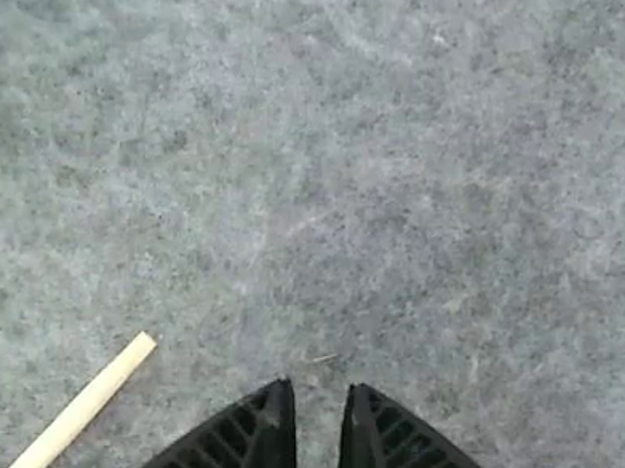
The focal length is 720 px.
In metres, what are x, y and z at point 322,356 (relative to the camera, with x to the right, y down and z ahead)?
(0.002, 0.026, 0.150)

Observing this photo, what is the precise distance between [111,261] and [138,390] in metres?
0.028

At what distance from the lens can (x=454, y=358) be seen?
0.490 feet

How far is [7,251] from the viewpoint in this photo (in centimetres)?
15.8

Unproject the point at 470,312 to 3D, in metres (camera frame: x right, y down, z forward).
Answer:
(0.033, 0.016, 0.151)

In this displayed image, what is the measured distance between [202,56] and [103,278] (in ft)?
0.174

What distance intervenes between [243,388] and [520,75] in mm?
90

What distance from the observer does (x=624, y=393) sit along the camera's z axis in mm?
147

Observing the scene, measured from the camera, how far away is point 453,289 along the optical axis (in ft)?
0.498

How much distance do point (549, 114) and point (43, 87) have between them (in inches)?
4.33

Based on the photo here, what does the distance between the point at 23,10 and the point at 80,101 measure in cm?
2.4

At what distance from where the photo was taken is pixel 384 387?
5.86 inches

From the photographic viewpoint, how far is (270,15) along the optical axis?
16.4 centimetres

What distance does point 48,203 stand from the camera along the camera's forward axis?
15.9 cm

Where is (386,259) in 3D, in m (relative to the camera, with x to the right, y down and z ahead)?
(0.016, 0.005, 0.153)

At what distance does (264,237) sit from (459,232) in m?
0.042

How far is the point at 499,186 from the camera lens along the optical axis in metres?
0.155

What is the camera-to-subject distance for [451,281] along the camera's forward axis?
15.2 centimetres
